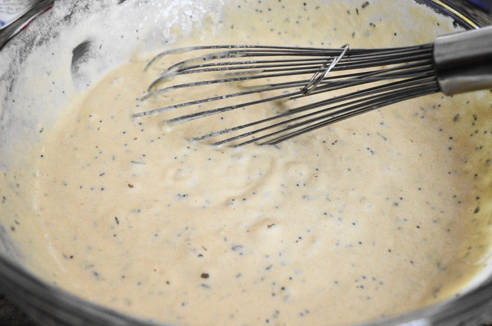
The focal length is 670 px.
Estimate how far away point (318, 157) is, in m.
0.318
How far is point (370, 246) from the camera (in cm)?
28.6
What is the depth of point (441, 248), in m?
0.288
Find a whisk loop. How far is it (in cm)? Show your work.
Location: (289, 85)
Edges: (143, 97), (434, 75)
Apparent size = sqrt((434 - 143)**2 + (97 - 75)**2) = 292 px
True size ~ 13.5 cm
Depth = focal length * true size / apparent size = 670 * 13.5 / 292 = 31.0 cm
